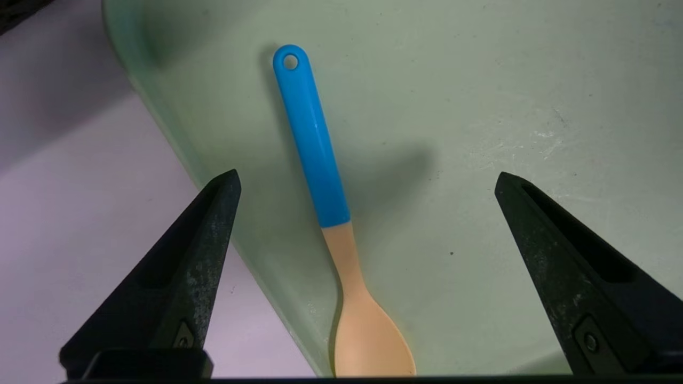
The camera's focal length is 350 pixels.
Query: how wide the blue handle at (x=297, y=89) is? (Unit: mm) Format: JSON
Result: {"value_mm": 14}
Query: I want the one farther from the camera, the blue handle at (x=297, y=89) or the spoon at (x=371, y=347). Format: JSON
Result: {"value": "spoon"}
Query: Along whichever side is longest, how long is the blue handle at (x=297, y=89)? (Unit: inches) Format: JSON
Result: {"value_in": 3.0}
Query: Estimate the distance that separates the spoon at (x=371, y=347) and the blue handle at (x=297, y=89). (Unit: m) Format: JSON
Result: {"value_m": 0.130}
